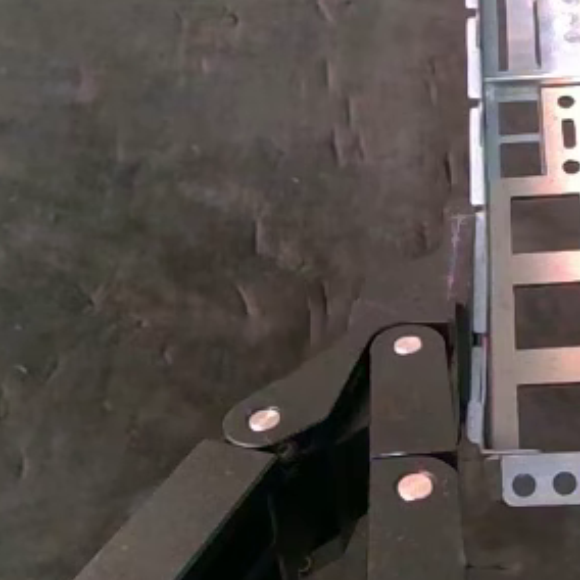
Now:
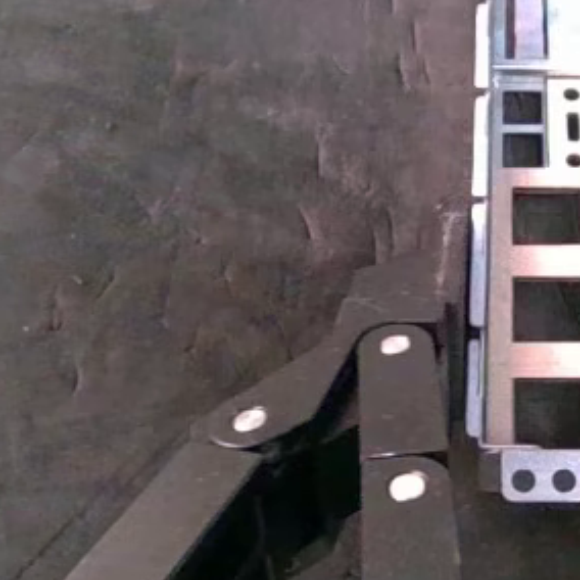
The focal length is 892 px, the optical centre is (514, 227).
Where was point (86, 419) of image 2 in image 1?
[33, 504]
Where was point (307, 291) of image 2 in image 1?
[243, 367]
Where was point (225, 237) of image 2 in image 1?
[165, 321]
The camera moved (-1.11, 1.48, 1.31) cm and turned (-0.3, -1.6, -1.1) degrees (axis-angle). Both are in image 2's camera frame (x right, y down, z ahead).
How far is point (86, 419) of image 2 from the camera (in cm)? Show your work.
Same point in image 1: (33, 504)
Lens distortion: too large to triangulate
Depth ≈ 14.4 cm
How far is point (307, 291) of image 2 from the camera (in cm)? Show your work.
Same point in image 1: (243, 367)
Lens distortion: small
Without the rotation = (243, 367) rotated by (0.3, 1.6, 1.1) degrees = (268, 356)
Parallax in y = 356 - 291 = 65 px
Pixels from centre = 356 - 227 = 129 px
Depth = (focal length · move down - pixels from centre · move ahead) / parallax = (892 · 1.48 - 129 · 1.31) / 65 = (1320.16 - 168.99) / 65 = 1151.17 / 65 = 17.7 cm
